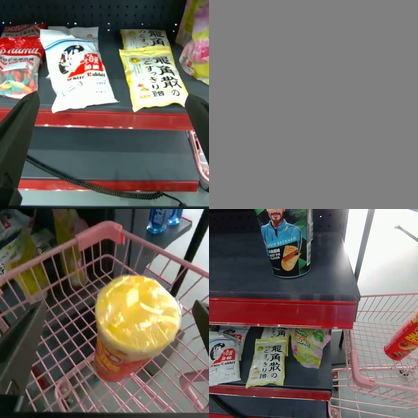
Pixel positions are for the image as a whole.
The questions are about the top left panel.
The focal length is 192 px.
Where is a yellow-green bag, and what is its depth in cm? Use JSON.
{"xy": [154, 72], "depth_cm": 36.7}
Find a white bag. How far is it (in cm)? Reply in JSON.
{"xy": [76, 67], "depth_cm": 34.7}
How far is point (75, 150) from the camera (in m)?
0.612
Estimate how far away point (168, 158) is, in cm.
60.1
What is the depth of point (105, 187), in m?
0.556
